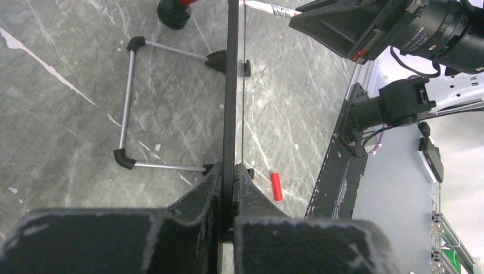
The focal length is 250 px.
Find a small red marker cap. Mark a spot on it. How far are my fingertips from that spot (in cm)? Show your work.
Where the fingertips would meet: at (231, 167), depth ≈ 14.9 cm
Small red marker cap: at (274, 176), depth ≈ 37.6 cm
Ahead = object depth - fingertip depth = 37.6 - 14.9 = 22.7 cm
Right of the fingertips ≈ 5.7 cm
Down from the fingertips ≈ 4.1 cm
Distance = √(ahead² + right² + down²) = √(22.7² + 5.7² + 4.1²) = 23.8 cm
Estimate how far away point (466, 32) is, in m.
0.235
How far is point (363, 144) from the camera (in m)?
0.556
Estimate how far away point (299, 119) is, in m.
0.454
